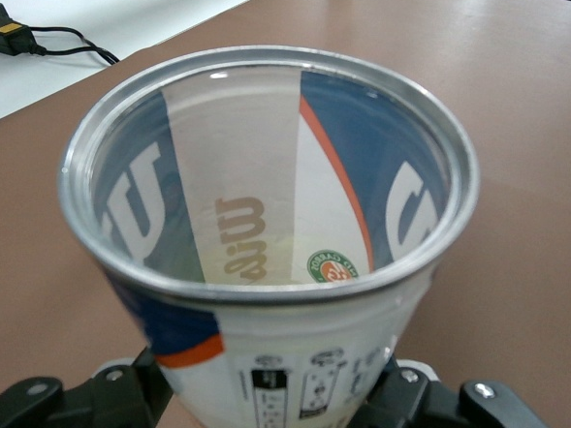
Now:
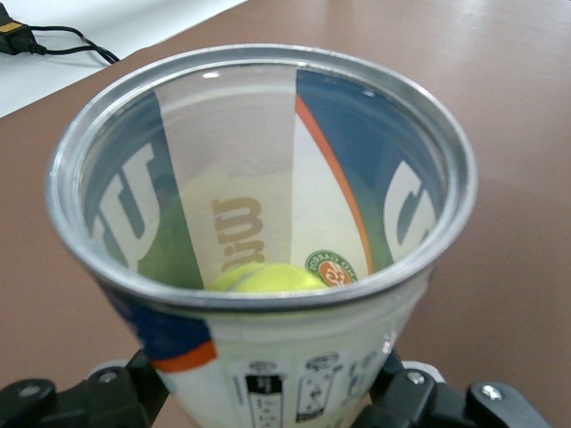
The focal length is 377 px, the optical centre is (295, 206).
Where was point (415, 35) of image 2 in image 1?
[415, 35]
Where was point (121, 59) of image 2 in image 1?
[121, 60]
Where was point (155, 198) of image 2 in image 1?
[158, 200]
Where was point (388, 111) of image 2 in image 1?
[390, 114]
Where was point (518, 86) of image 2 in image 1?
[518, 87]
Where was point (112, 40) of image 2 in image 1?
[112, 40]
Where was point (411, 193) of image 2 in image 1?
[413, 193]
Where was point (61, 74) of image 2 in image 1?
[62, 74]
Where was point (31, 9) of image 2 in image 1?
[31, 9]
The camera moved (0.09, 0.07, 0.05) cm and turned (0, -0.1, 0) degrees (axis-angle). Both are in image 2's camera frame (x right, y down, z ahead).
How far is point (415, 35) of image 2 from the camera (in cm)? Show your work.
In image 1: (415, 35)
Lens distortion: small
With the camera's turn undone = (415, 35) rotated by (0, 0.1, 0) degrees = (416, 35)
Parallax in x = 416 - 415 = 1 px, too small to triangulate
Estimated depth ≈ 67.1 cm
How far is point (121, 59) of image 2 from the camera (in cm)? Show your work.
In image 1: (121, 60)
Lens distortion: small
With the camera's turn undone = (121, 60) rotated by (0, 0.1, 0) degrees = (122, 60)
Parallax in x = 122 - 121 = 1 px, too small to triangulate
Estimated depth ≈ 54.0 cm
